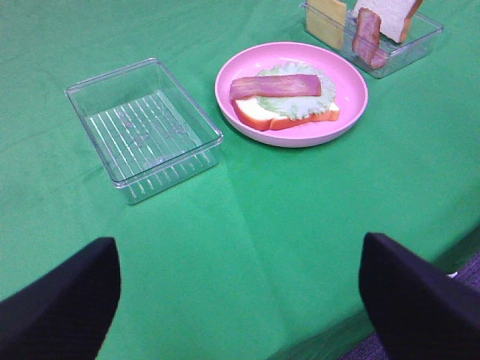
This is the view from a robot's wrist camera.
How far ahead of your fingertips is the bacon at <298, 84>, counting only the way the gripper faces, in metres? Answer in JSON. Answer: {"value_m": 0.417}
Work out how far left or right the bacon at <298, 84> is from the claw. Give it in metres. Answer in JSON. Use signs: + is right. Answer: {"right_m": 0.090}
